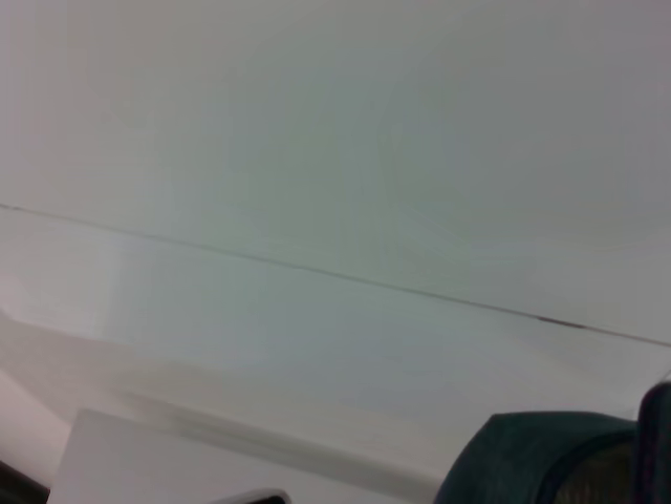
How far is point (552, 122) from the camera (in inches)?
15.41

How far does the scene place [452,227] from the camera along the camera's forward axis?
49.0cm

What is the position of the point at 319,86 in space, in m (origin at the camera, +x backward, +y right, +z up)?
(-0.399, -0.015, 0.105)

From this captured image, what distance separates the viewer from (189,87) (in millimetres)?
427

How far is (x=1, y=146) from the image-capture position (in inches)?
21.40

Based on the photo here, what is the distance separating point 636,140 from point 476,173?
3.95 inches

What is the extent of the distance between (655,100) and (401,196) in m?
0.18

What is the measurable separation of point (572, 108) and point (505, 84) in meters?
0.04

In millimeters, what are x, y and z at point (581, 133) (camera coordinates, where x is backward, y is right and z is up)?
(-396, 148, 74)

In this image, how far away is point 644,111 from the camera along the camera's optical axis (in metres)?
0.37

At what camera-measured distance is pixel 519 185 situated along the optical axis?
17.40 inches

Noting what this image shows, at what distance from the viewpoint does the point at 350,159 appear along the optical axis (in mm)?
450

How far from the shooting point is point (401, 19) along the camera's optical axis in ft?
1.16

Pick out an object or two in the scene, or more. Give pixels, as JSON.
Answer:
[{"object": "bag", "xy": [523, 462]}]

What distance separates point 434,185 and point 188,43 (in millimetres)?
190
